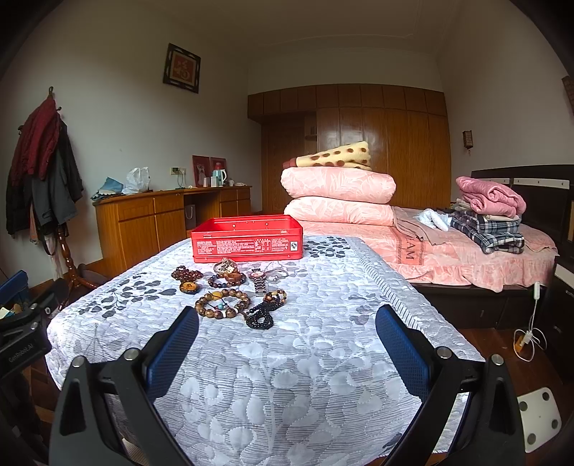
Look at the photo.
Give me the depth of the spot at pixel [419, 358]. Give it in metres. The spot at pixel [419, 358] sits about 0.062 m away.
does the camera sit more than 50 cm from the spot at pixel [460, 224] Yes
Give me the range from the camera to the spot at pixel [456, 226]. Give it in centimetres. Around 107.5 cm.
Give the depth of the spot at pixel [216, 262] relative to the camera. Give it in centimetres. The camera is 46.5 cm from the spot at pixel [216, 262].
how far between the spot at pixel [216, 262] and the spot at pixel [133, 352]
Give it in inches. Best guess: 16.3 in.
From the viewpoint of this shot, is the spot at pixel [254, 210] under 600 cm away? Yes
